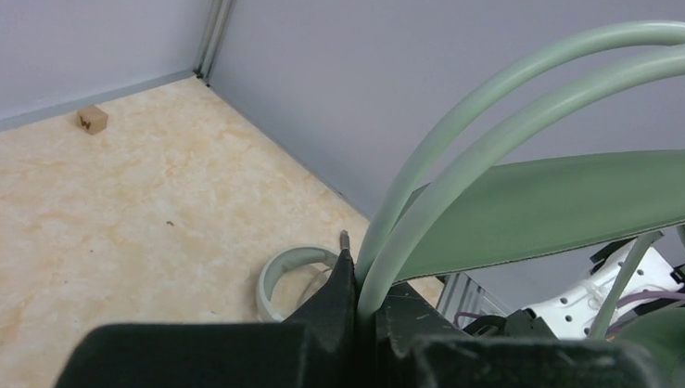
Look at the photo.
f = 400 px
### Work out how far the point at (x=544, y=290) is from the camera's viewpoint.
~81.6 cm

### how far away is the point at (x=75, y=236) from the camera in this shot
~55.6 cm

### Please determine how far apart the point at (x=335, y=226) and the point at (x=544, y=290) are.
~46.4 cm

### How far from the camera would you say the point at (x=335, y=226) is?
~80.0 cm

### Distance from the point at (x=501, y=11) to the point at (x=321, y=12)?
~32.8 cm

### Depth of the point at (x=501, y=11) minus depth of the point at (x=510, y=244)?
~52.5 cm

